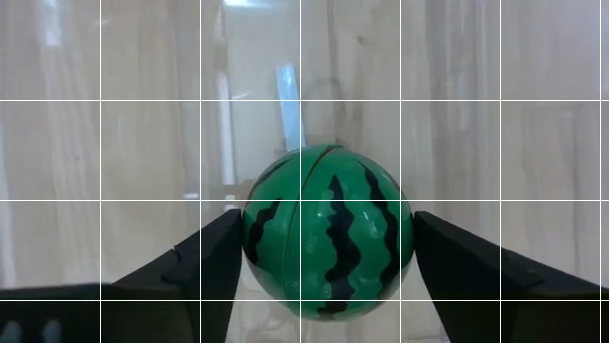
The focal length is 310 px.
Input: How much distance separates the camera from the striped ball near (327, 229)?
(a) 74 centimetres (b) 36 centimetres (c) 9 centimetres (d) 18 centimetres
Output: (c)
